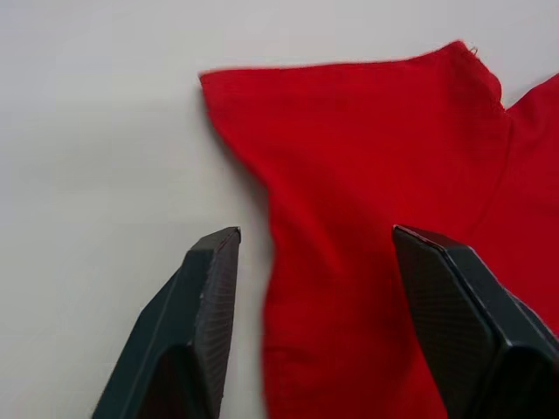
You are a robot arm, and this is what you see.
From where this photo was taken, how far away is point [369, 188], in inches? A rough figure will do. Format: JSON
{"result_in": 4}
What's the length of the vector from point [203, 147] to point [465, 154], in inches? A rough figure will do. Format: JSON
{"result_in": 4}
Quick one: depth of point [443, 132], in inches? A rough figure will do. Format: JSON
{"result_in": 5}
Depth to point [284, 147], please. Use inches. A rough figure will do. Format: JSON
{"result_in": 4}
Can you tell how far point [203, 147] is from the camera, in inches? A rough figure will do. Format: JSON
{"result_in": 5}
Who's farther from the camera here, point [189, 284] or point [465, 154]? Format: JSON
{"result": "point [465, 154]"}
How far is it from point [284, 147] over to point [369, 188], in inches? A rough figure will do. Format: JSON
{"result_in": 1}
